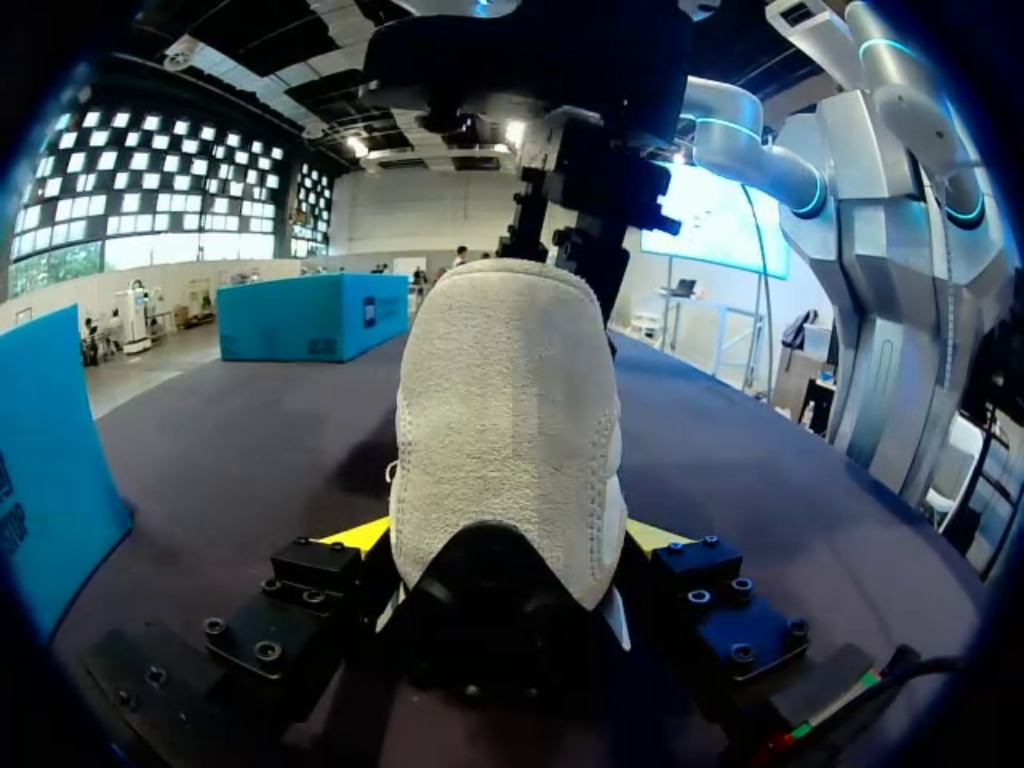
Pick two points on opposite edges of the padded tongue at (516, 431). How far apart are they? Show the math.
Real span ~ 6.4 cm
Opposite edges: (397, 423), (619, 439)
Apparent span = sqrt((619 - 397)**2 + (439 - 423)**2) = 223 px
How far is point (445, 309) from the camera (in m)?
0.092
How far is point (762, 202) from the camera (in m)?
1.412
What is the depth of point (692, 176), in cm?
157.9
